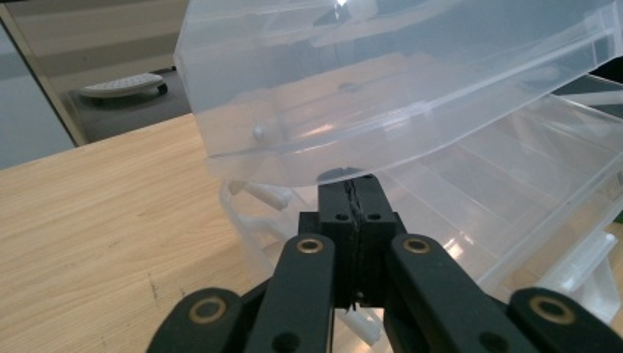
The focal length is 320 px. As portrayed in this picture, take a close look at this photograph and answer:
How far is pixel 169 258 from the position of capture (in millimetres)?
303

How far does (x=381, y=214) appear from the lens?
0.084 meters

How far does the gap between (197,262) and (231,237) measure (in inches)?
1.57

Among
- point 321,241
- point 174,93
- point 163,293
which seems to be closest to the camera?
point 321,241

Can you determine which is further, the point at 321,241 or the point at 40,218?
the point at 40,218

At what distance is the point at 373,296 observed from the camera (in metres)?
0.084

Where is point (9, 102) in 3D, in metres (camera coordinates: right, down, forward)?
(-1.027, -0.250, 1.075)

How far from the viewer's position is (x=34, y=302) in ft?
0.882

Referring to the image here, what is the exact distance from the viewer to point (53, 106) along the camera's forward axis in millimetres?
1166

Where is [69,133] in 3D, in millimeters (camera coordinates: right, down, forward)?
(-950, -168, 1239)

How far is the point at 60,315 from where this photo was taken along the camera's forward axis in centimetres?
26.1

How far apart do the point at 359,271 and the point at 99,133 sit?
5.867 ft

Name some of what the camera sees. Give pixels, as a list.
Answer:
- clear plastic box (410, 88)

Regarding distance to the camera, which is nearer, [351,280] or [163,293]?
[351,280]

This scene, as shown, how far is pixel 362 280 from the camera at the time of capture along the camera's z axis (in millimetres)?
83

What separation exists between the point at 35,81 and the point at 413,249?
145.1 centimetres

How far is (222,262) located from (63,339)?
130mm

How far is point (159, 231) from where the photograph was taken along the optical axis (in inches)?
12.89
